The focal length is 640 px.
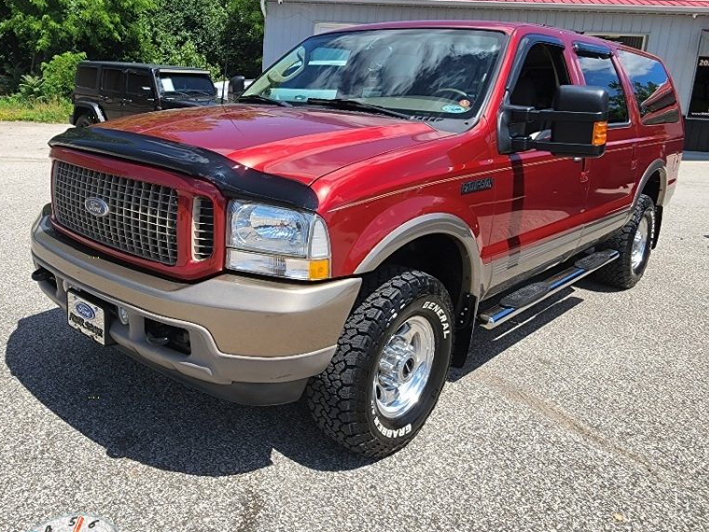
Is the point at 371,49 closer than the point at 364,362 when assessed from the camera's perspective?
No

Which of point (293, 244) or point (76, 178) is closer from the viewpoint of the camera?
point (293, 244)

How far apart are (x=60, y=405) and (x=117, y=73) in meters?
12.3

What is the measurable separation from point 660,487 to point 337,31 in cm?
319

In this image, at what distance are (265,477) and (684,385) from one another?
2.66m

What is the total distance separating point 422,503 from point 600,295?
3624mm

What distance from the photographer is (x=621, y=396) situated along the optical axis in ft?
12.3

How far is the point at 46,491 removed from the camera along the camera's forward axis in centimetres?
257

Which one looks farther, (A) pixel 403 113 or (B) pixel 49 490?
(A) pixel 403 113

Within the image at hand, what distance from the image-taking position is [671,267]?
670 centimetres

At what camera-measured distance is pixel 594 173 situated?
4403mm

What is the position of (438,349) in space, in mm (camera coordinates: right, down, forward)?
(408, 404, 3109)

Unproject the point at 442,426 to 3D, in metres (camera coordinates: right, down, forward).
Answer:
(0.45, 0.82, 3.29)

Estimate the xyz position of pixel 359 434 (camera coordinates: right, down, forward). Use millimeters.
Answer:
(22, 719, 2744)

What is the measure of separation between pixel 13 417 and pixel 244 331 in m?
1.53

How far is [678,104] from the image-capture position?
6121 millimetres

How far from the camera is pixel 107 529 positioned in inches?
94.5

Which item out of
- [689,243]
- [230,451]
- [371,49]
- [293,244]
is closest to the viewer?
[293,244]

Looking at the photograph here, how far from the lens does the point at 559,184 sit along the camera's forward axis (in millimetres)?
3935

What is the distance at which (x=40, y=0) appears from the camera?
25.3 metres

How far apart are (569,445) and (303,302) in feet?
5.50

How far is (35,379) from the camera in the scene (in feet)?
11.4

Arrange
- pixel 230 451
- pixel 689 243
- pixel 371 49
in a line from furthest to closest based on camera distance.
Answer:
1. pixel 689 243
2. pixel 371 49
3. pixel 230 451
